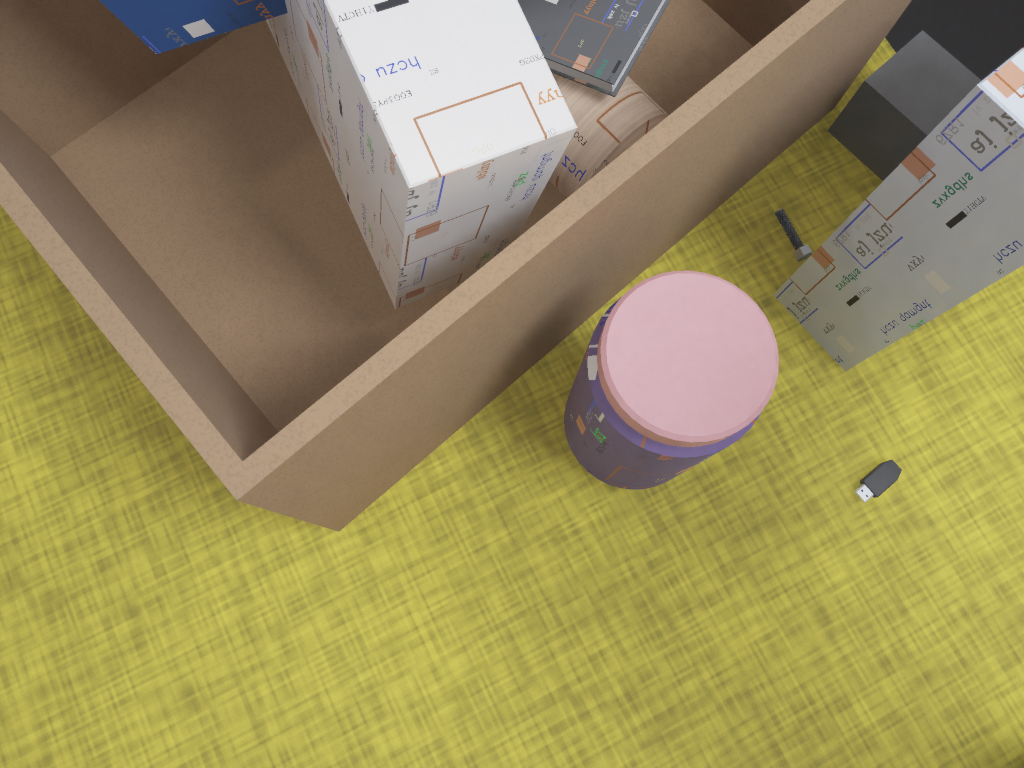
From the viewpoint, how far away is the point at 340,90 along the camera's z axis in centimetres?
29.1

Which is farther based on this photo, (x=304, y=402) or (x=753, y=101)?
(x=304, y=402)

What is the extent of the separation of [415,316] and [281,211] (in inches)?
4.14

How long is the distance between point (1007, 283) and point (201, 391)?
0.453 m

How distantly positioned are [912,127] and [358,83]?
1.085 ft

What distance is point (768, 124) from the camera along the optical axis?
386 mm

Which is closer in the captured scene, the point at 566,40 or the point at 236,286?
the point at 566,40

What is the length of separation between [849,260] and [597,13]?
0.582 feet

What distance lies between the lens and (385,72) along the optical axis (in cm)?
25.1

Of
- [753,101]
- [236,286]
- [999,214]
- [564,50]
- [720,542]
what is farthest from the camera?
[236,286]

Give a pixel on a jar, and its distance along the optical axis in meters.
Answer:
[669,379], 0.297 meters

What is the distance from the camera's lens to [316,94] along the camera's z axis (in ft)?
1.156

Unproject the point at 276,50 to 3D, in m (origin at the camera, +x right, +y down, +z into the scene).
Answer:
(-0.149, -0.212, 0.488)

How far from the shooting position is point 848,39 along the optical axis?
0.365 meters

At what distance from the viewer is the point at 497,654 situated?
40.4cm

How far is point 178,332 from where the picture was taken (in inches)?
14.48

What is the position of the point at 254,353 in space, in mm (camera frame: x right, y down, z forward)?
(-147, -17, 438)

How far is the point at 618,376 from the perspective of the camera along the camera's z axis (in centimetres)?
29.7

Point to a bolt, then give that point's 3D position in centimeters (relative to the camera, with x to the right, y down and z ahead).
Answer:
[793, 236], at (16.8, -8.8, 45.9)
